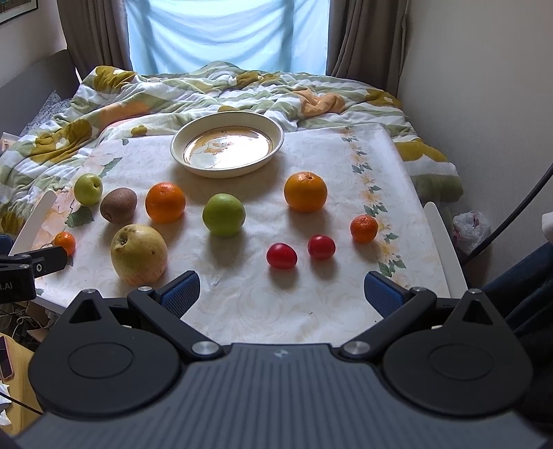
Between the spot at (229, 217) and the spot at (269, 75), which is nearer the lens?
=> the spot at (229, 217)
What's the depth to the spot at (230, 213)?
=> about 29.9 cm
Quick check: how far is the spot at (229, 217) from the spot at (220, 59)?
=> about 152.4 cm
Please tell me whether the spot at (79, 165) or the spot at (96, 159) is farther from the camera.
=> the spot at (79, 165)
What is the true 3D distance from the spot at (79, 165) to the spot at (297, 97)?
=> about 88.0 cm
